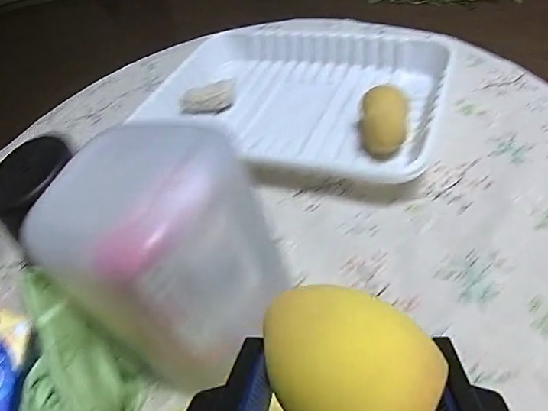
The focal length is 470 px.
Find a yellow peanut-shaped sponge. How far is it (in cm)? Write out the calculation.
Pixel: (384, 121)
Endpoints: (359, 121), (408, 123)
Size in pixels = √((408 − 359)² + (123 − 121)²) = 49 px
Real size ≈ 3.9 cm
Distance = focal length × real size / size in pixels = 470 × 3.9 / 49 = 37.4 cm
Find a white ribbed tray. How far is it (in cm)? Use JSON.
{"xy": [313, 69], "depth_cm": 47.3}
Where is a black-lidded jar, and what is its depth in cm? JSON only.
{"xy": [26, 179], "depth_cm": 24.0}
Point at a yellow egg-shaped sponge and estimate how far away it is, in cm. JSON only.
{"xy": [352, 377], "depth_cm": 9.3}
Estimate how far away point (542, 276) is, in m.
0.29
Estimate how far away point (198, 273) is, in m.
0.19
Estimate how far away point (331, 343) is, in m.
0.10
